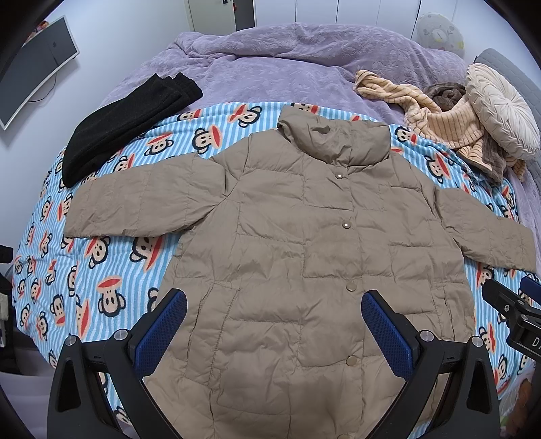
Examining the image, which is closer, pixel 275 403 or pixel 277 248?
pixel 275 403

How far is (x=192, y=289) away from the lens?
0.27 m

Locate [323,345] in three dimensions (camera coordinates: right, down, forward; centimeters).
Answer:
(6.3, 14.1, 22.6)

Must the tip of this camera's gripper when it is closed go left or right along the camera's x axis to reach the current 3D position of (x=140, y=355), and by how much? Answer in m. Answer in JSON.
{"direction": "left", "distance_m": 0.051}

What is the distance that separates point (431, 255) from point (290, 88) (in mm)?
548

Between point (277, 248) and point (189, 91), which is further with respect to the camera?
point (189, 91)

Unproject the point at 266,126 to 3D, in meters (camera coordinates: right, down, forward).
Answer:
(-0.013, -0.238, 0.430)

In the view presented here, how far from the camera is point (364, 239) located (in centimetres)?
30.7

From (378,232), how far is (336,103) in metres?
0.40

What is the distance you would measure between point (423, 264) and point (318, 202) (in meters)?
0.21

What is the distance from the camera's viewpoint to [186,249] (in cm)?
30.0

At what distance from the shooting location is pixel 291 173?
0.36 meters

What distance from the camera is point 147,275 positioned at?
0.30m

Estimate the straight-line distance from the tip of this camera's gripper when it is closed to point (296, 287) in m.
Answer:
0.14

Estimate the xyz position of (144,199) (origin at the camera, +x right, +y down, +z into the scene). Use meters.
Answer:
(-0.232, -0.058, 0.325)

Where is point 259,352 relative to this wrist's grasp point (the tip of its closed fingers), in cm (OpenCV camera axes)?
(-1.6, 11.5, 9.6)

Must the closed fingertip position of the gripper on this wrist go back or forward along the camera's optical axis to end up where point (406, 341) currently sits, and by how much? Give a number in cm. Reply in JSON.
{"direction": "back", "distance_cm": 6.8}

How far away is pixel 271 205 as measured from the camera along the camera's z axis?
0.33 meters

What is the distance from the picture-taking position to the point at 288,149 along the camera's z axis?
36.2 cm

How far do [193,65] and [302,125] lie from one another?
612mm

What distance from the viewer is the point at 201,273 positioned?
28.3cm

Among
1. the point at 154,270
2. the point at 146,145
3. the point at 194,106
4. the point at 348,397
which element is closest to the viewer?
the point at 348,397

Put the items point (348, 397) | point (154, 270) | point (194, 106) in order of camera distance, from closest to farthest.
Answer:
point (348, 397), point (154, 270), point (194, 106)

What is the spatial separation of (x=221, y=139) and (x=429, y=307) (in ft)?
1.68

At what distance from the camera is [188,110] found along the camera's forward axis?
0.48 meters

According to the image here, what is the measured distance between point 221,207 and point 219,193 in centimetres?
2.6

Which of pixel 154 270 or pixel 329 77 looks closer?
pixel 154 270
